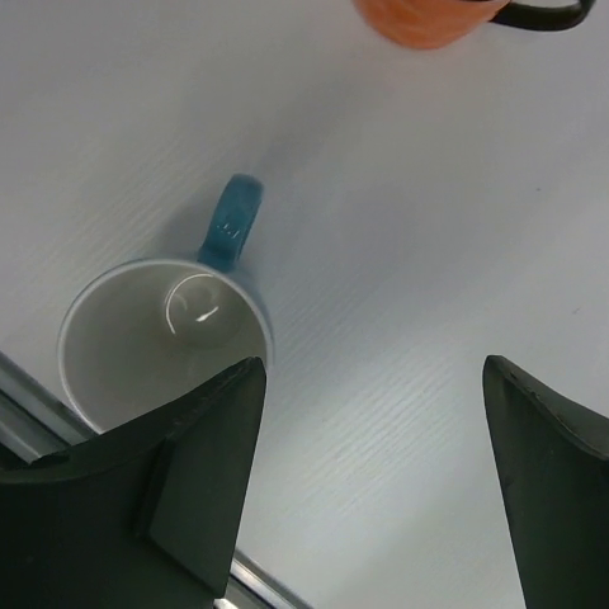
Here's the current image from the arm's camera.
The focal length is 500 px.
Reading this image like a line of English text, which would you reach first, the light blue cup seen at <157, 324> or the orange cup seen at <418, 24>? The light blue cup.
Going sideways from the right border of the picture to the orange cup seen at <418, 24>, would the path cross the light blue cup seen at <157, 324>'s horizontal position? No.
